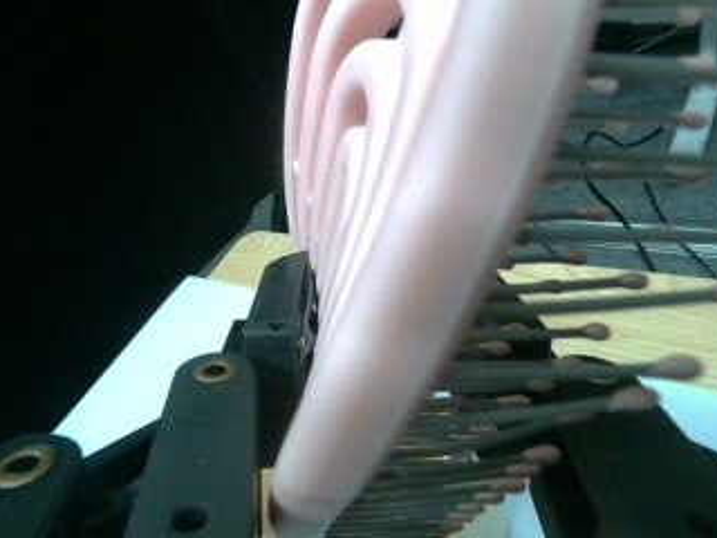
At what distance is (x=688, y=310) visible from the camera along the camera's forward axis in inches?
12.91

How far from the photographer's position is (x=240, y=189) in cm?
132.7

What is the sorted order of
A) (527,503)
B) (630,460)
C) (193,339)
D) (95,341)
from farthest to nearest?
(95,341) > (193,339) > (527,503) > (630,460)

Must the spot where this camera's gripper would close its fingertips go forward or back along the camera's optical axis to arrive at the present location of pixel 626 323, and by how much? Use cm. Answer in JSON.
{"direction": "forward", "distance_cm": 22.3}

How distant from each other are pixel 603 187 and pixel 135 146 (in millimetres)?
1139

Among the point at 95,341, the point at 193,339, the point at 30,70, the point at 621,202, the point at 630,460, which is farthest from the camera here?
the point at 621,202

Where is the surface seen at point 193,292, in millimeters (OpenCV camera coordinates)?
(-176, 25, 509)

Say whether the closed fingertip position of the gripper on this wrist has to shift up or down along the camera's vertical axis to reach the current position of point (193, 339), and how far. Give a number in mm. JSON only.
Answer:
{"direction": "down", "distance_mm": 61}

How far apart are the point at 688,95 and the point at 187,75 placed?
129.7 centimetres

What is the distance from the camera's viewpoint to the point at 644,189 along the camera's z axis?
3.994 ft

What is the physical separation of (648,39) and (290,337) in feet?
5.42

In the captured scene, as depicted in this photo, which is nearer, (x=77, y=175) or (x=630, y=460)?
(x=630, y=460)

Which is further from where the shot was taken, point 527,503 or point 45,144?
point 45,144

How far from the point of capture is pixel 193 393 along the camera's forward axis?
0.218ft

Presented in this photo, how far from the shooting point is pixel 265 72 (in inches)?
52.02

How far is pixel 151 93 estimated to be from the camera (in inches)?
41.83

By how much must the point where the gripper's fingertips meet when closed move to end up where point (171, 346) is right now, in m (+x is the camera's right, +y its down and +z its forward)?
(-0.183, 0.068, 0.347)

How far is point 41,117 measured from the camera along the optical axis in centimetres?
90.0

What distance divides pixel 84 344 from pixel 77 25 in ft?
2.14

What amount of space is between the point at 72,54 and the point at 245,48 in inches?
17.50

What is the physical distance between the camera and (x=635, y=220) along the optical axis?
1.16 metres

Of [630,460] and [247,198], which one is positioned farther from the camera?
[247,198]

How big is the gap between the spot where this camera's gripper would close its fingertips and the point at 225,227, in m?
1.25

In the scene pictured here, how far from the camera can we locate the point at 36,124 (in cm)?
89.7

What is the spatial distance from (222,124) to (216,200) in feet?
0.65

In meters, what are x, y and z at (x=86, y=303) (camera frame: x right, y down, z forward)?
(-0.585, 0.075, 1.006)

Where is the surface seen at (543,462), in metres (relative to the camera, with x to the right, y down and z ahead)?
(0.024, 0.025, 0.065)
